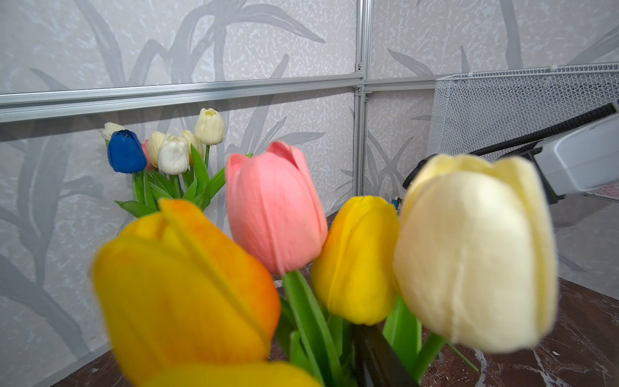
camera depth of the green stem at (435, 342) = 69mm
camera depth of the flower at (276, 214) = 70mm
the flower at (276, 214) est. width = 32mm
